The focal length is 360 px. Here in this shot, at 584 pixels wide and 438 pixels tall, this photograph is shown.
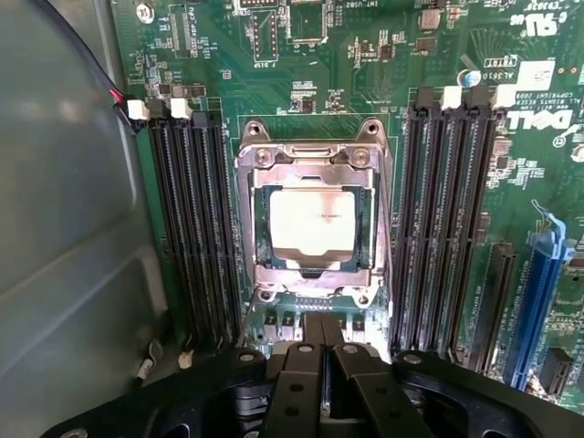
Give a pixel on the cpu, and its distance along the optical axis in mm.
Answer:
[312, 223], 183 mm

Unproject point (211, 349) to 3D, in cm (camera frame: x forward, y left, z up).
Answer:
(22.5, 5.0, -7.9)

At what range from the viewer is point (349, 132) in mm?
171

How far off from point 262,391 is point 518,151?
15.3 centimetres

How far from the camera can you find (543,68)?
0.494ft

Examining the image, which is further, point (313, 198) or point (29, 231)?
point (313, 198)

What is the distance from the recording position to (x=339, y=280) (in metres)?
0.196

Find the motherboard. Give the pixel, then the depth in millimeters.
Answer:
(364, 73), 160 millimeters

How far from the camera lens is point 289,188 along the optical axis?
17.9 centimetres

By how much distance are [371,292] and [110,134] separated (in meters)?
0.158

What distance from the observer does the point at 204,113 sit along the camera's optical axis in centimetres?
15.6

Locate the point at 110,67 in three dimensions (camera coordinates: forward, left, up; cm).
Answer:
(16.8, 8.5, 7.3)

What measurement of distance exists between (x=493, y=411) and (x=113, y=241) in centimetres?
16.7

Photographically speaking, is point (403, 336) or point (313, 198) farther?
point (403, 336)

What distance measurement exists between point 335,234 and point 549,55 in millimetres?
120

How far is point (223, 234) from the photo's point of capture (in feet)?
0.649

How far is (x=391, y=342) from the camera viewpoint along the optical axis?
21.1cm

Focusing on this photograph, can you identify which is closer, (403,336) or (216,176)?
(216,176)

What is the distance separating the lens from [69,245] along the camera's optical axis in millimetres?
147
